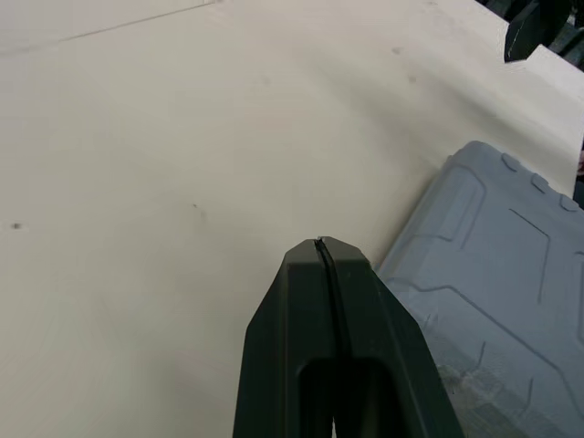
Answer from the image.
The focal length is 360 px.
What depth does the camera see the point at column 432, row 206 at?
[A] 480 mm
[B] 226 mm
[B]
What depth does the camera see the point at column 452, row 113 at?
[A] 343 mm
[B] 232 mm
[A]
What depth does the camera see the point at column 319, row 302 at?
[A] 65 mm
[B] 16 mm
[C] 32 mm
[A]
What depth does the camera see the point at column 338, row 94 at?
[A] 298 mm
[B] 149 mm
[A]
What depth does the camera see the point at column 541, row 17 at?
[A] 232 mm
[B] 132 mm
[A]
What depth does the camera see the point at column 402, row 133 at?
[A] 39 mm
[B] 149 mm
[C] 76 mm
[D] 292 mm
[D]
